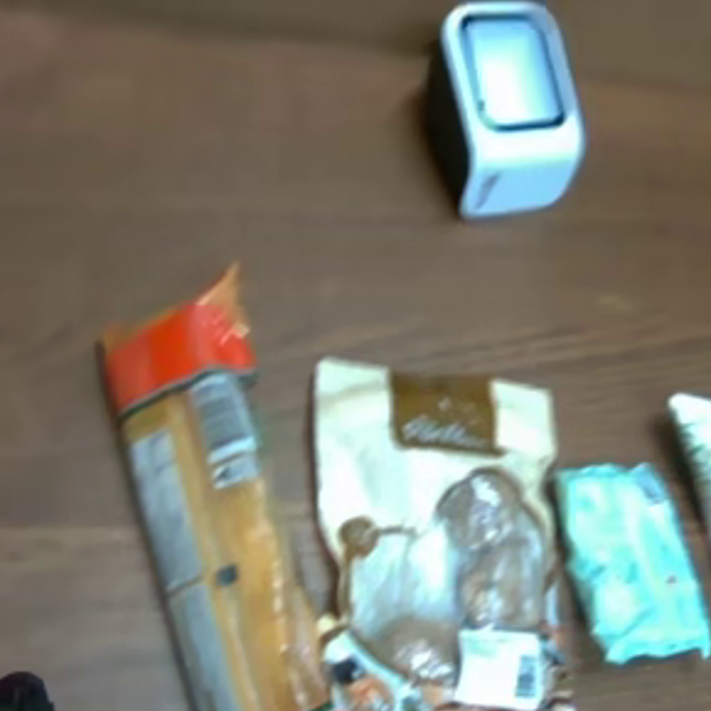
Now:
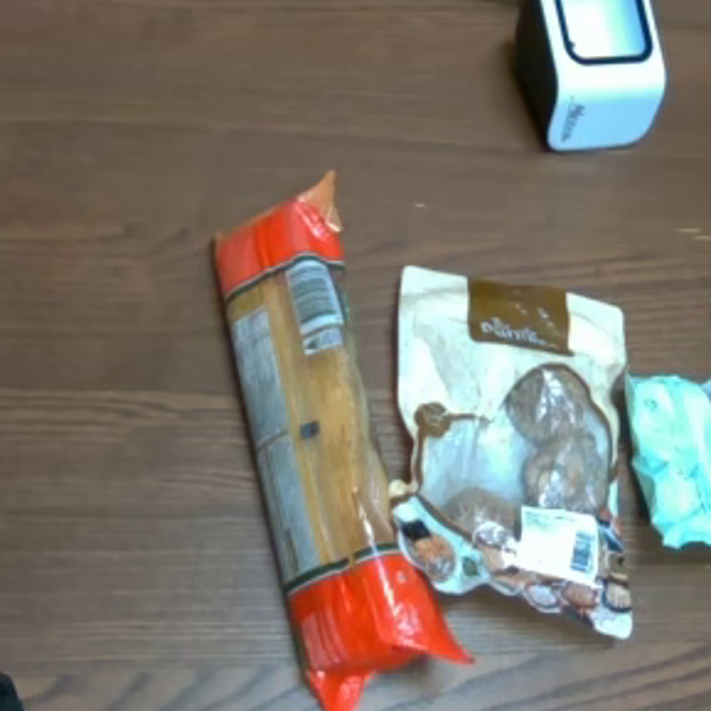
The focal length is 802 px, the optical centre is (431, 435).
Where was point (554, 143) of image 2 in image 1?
[467, 211]
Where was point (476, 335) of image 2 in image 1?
[399, 441]
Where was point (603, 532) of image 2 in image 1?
[545, 649]
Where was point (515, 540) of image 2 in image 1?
[455, 672]
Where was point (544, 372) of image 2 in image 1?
[475, 480]
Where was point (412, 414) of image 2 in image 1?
[335, 532]
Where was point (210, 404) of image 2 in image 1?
[108, 538]
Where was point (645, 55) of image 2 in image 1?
[560, 119]
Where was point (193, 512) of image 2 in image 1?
[95, 670]
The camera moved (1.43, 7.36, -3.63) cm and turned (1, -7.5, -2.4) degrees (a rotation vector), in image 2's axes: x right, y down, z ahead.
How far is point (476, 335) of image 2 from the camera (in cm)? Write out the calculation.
In image 1: (399, 441)
Lens distortion: small
Corrected for the turn = (399, 441) rotated by (-1, 7.5, 2.4) degrees = (504, 456)
Shift in y = 456 - 335 = 121 px
Pixels from centre = 456 - 435 = 21 px
Depth = (focal length * move down - pixels from centre * move ahead) / shift = (802 * 7.36 - 21 * (-3.63)) / 121 = (5902.72 - (-76.23)) / 121 = 5978.95 / 121 = 49.4 cm
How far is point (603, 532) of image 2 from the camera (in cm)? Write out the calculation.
In image 1: (545, 649)
Lens distortion: small
Corrected for the turn = (545, 649) rotated by (-1, 7.5, 2.4) degrees = (646, 677)
Shift in y = 677 - 532 = 145 px
Pixels from centre = 677 - 435 = 242 px
Depth = (focal length * move down - pixels from centre * move ahead) / shift = (802 * 7.36 - 242 * (-3.63)) / 145 = (5902.72 - (-878.46)) / 145 = 6781.18 / 145 = 46.8 cm
